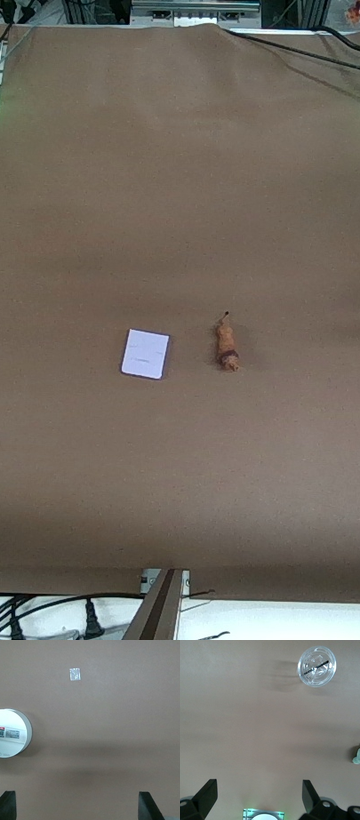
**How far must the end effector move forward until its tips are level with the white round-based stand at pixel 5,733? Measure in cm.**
The remaining forward travel before the fingers are even with the white round-based stand at pixel 5,733 is 33.4 cm.

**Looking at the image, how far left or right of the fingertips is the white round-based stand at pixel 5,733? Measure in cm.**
The horizontal offset in the image from the tool tip to the white round-based stand at pixel 5,733 is 19.4 cm left.

